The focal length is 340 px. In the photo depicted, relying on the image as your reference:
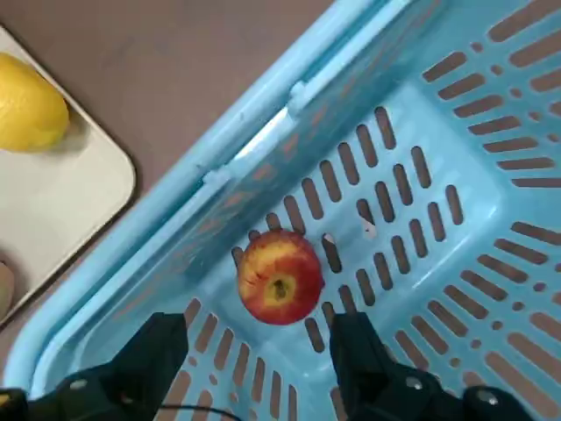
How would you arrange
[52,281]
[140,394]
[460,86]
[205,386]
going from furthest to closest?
[52,281], [460,86], [205,386], [140,394]

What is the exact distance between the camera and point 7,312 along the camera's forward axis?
29.1 cm

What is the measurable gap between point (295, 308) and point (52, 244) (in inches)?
8.75

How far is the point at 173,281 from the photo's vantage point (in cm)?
25.9

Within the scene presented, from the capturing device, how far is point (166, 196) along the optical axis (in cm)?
11.8

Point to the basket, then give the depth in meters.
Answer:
[421, 106], 0.287 meters

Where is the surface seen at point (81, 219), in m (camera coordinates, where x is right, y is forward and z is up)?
(-0.176, 0.294, -0.005)

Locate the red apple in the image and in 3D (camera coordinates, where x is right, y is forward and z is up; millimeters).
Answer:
(280, 277), at (-2, 247, -46)

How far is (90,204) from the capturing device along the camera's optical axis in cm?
29.2

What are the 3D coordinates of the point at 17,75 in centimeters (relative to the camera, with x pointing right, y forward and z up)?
(-18.3, 23.1, 9.5)

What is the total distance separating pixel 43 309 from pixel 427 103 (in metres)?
0.29

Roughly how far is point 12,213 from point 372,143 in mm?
318

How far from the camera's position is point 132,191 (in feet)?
0.94

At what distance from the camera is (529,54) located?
0.18 m

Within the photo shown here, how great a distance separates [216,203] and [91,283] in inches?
2.11

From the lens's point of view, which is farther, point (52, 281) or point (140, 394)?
point (52, 281)

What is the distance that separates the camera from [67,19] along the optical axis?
0.27 m

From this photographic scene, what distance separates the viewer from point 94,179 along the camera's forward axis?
0.29m

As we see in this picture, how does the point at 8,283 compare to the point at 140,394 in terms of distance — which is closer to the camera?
the point at 140,394
